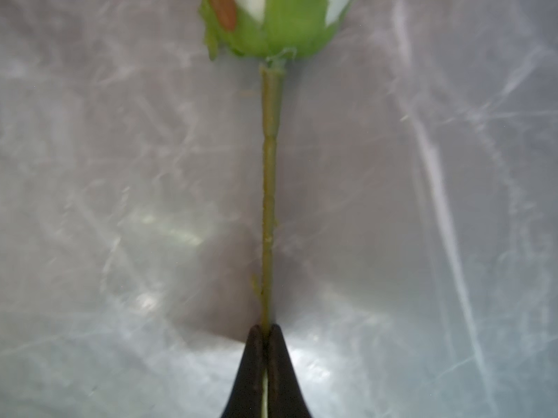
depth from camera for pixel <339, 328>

Measured from the camera, pixel <339, 328> is 10 cm away.

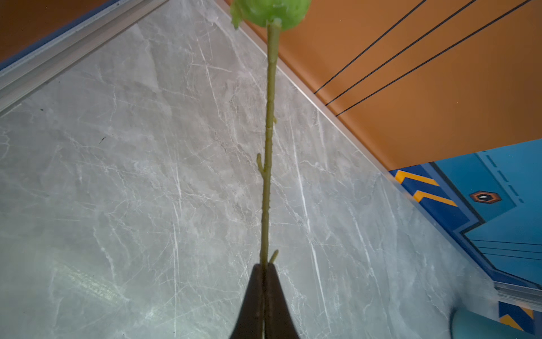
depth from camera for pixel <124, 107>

Measured from the camera, pixel <124, 107> is 24 cm away.

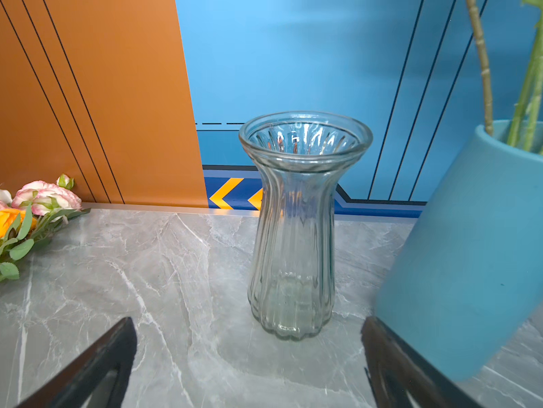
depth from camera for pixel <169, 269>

Measured from the camera, pixel <169, 269> is 34 cm away.

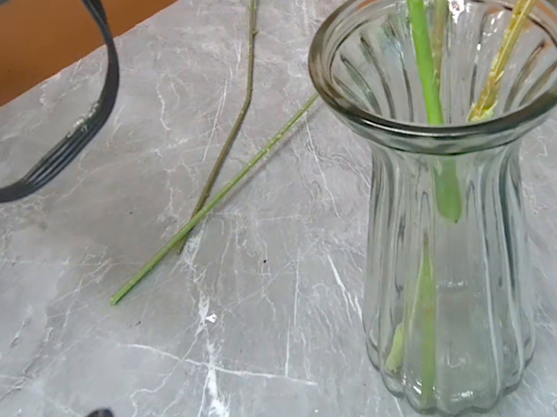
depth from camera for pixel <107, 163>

Measured from the camera, pixel <107, 163> is 53 cm away.

